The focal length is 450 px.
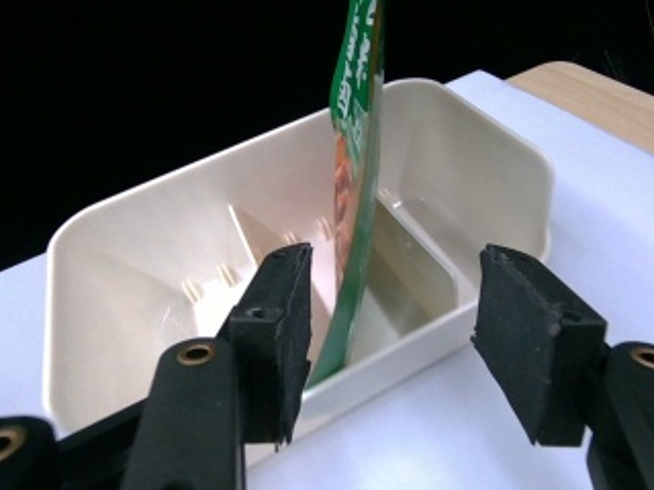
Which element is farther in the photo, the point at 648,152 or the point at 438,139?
the point at 648,152

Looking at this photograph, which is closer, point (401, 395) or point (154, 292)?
point (401, 395)

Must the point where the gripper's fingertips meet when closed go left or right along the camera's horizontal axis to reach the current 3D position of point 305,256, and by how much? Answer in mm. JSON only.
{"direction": "left", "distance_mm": 20}

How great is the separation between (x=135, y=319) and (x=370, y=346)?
14.1 cm

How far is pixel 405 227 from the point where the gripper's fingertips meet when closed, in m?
0.122

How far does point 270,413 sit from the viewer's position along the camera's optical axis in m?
0.077

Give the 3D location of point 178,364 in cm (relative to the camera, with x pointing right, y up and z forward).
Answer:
(-2.2, -1.8, 6.8)

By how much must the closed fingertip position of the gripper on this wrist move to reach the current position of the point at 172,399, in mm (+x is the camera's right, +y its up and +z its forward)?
(-36, -14, -51)

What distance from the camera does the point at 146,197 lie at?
0.257 m

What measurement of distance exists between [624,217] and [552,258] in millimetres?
60

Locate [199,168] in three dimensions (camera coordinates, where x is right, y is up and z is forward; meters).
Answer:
(-0.073, 0.044, 0.259)

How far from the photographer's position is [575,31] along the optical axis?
1.156 m

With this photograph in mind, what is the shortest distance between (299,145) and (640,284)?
0.217 metres

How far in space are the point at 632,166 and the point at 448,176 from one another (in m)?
0.143

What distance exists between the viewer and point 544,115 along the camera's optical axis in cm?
37.6

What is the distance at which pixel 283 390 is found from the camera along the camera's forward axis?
3.00 inches

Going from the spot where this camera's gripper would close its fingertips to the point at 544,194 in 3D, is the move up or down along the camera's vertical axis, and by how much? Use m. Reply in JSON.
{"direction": "up", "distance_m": 0.031}

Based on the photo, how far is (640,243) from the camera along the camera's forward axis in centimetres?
26.4

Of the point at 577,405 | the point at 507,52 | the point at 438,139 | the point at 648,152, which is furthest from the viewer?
the point at 507,52

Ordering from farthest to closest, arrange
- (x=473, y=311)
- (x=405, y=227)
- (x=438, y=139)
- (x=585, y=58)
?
1. (x=585, y=58)
2. (x=438, y=139)
3. (x=405, y=227)
4. (x=473, y=311)

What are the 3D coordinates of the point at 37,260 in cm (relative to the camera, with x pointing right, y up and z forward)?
(-24.1, -1.3, 38.4)

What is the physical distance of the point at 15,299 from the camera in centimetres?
35.7

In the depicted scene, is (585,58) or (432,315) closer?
(432,315)

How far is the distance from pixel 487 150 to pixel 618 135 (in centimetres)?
21.4

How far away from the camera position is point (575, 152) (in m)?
0.335

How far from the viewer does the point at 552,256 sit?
10.76 inches
